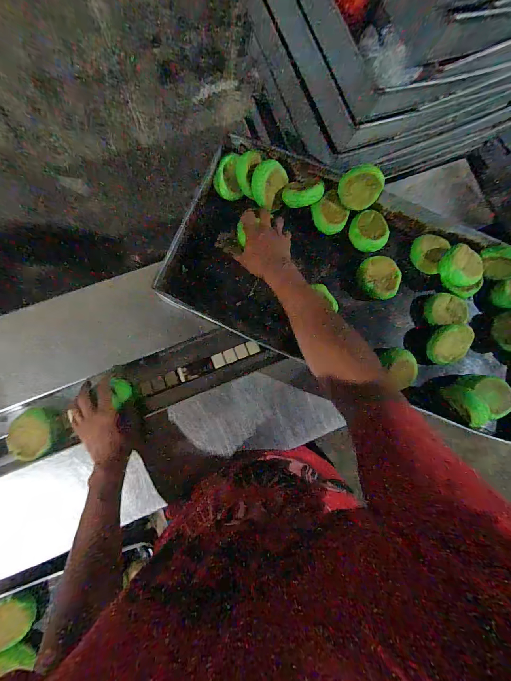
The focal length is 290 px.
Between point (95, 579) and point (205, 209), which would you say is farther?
point (205, 209)

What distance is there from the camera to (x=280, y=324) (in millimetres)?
583

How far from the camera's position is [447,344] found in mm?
572

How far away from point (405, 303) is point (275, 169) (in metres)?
0.372

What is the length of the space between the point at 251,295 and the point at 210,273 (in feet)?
0.308

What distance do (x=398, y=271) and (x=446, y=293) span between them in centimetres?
10.4

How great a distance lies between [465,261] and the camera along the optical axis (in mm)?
594

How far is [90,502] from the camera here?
442 mm

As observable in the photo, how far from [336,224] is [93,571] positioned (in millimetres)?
717

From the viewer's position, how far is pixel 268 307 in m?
0.587

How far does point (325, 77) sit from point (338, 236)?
10.76 inches

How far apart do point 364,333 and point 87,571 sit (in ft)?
1.882

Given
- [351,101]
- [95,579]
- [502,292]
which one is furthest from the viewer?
[502,292]

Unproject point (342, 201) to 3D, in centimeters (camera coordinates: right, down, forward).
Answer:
(17.6, -28.1, 59.3)

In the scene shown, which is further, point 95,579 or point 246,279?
point 246,279

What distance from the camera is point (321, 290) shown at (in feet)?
1.892

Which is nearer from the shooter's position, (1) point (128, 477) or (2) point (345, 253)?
(1) point (128, 477)

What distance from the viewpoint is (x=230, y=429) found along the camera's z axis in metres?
0.560

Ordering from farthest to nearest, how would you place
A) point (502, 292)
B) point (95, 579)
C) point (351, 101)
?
point (502, 292) → point (351, 101) → point (95, 579)

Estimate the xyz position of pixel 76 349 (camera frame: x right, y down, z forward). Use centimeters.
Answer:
(-34.2, 1.8, 56.0)

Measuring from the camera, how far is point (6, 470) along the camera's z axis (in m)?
0.536

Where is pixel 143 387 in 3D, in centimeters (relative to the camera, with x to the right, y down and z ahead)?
(-21.9, 9.2, 57.4)

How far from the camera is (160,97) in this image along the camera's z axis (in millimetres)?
588
